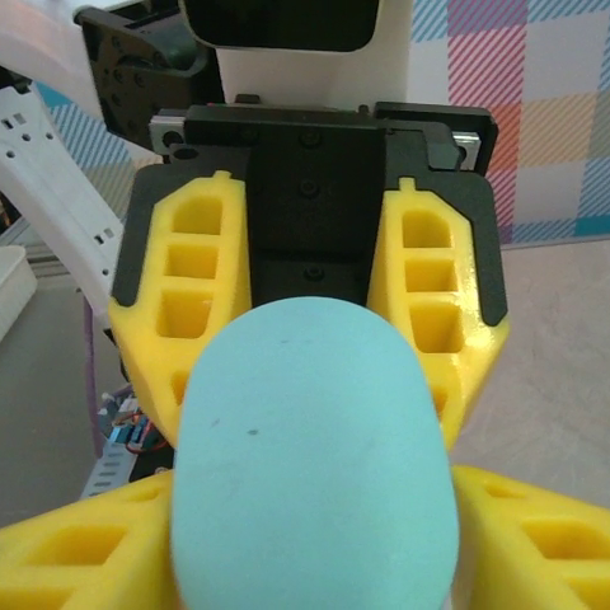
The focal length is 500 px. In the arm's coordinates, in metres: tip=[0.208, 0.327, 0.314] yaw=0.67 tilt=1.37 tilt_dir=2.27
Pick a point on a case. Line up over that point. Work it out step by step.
Case: pixel (315, 458)
Going straight down, the gripper lands at: (323, 495)
Error right in the picture ≈ 0.002 m
Error up in the picture ≈ -0.010 m (as if seen from straight overhead; perspective puts the point's pixel above the landing spot)
Picture right, in the arm's axes = (cos(yaw), sin(yaw)) = (cos(0.67), sin(0.67)) = (0.784, 0.621)
Picture up, in the arm's axes = (-sin(yaw), cos(yaw)) = (-0.621, 0.784)
Move = error right × picture right + error up × picture up = 0.002 × (0.784, 0.621) + (-0.010) × (-0.621, 0.784) = (0.008, -0.007) m
Target = tip + move = (0.208, 0.327) + (0.008, -0.007) = (0.216, 0.320) m
Distance to move = √(0.008² + (-0.007)²) = 0.011 m
Lined up before moving (within 0.02 m)? 0.011 < 0.02, so yes
